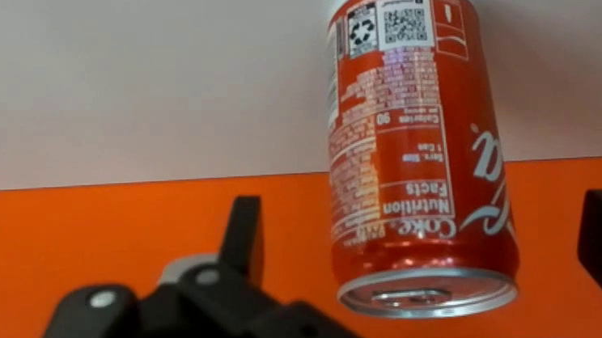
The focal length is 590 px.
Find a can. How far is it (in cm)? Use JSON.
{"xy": [411, 131], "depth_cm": 18.3}
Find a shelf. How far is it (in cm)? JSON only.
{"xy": [70, 51], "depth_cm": 25.7}
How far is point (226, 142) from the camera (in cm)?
33.1
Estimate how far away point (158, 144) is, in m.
0.334
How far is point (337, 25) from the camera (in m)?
0.222
